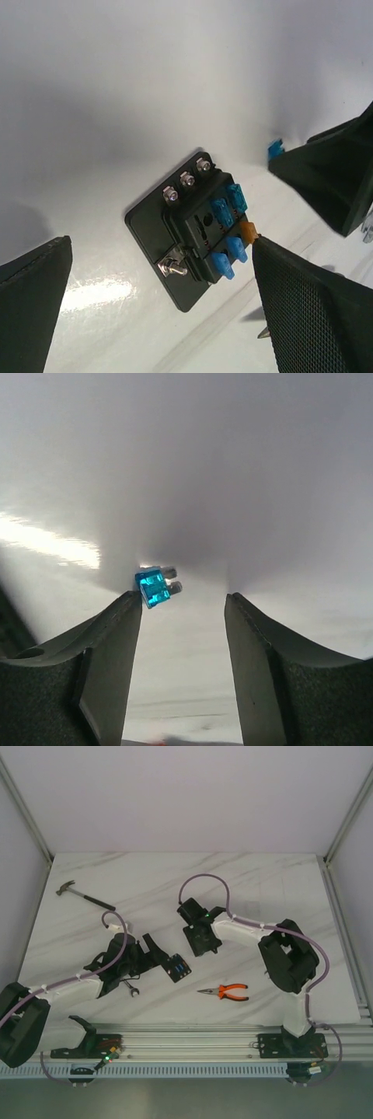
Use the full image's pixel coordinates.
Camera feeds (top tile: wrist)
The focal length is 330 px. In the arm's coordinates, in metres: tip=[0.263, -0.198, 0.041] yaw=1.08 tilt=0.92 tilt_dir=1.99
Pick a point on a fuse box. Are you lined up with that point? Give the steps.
Fuse box: pixel (199, 230)
Spot straight below the gripper: (106, 223)
Gap right in the picture ~ 0.047 m
Gap up in the picture ~ -0.007 m
Picture right, in the arm's axes = (cos(yaw), sin(yaw)) = (cos(1.08), sin(1.08)) = (0.471, 0.882)
Picture up, in the arm's axes = (-sin(yaw), cos(yaw)) = (-0.882, 0.471)
Move = gap right * picture right + gap up * picture up = 0.047 * (0.471, 0.882) + (-0.007) * (-0.882, 0.471) = (0.028, 0.038) m
Goal = tip + move = (0.263, -0.198) + (0.028, 0.038) = (0.291, -0.160) m
Distance to move = sqrt(0.028**2 + 0.038**2) = 0.047 m
Lined up (within 0.02 m)? 0.047 >= 0.02, so no
